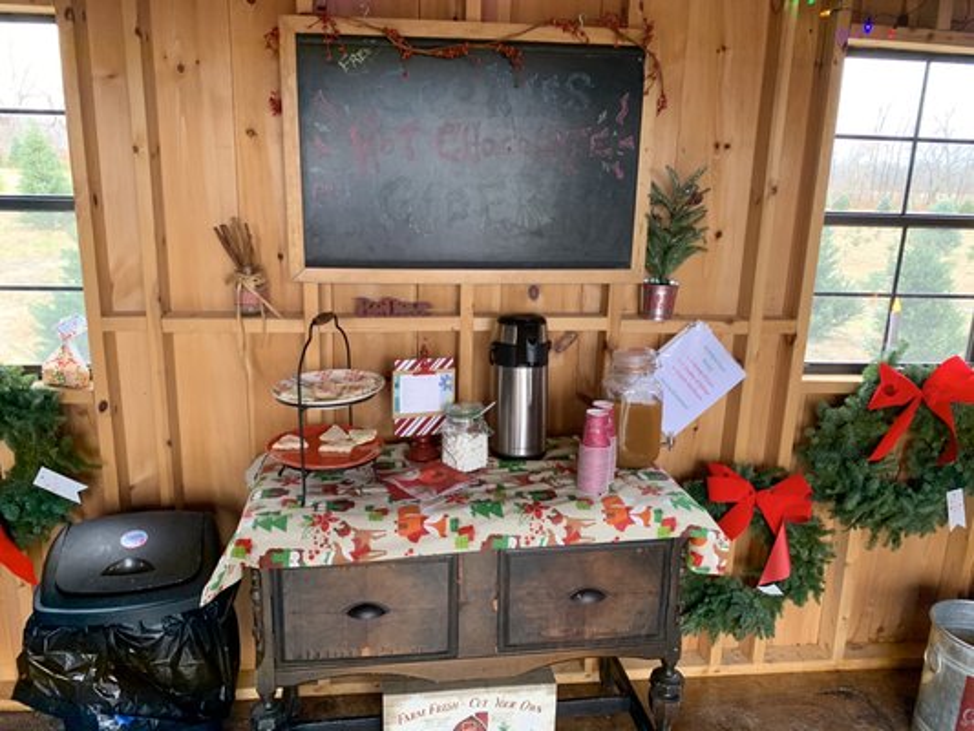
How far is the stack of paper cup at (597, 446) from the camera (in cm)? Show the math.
Opposite edges: (595, 407), (591, 497)
True span ≈ 22.4 cm
Span in the image = √((595 − 591)² + (497 − 407)²) = 90 px
Focal length ≈ 730 px
Distance = focal length × true span / span in the image = 730 × 22.4 / 90 = 181.7 cm
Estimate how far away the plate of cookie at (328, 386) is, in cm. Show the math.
Opposite edges: (273, 388), (383, 388)
True span ≈ 28.2 cm
Span in the image = 383 − 273 = 110 px
Distance = focal length × true span / span in the image = 730 × 28.2 / 110 = 187.1 cm
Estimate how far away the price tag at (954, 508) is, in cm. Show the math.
Opposite edges: (954, 489), (957, 528)
True span ≈ 12.3 cm
Span in the image = √((957 − 954)² + (528 − 489)²) = 39 px
Distance = focal length × true span / span in the image = 730 × 12.3 / 39 = 230.2 cm
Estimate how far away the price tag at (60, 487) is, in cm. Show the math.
Opposite edges: (35, 474), (81, 494)
True span ≈ 14.1 cm
Span in the image = √((81 − 35)² + (494 − 474)²) = 50 px
Distance = focal length × true span / span in the image = 730 × 14.1 / 50 = 205.9 cm
